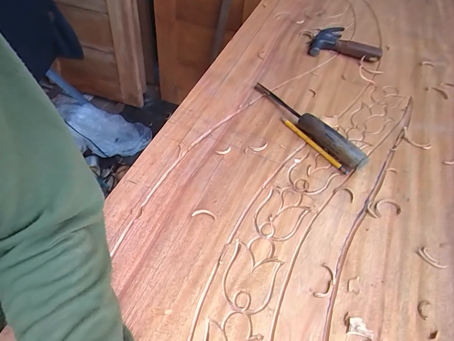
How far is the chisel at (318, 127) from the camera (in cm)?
48.7
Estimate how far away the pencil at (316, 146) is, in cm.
47.9
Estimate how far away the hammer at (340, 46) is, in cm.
64.6
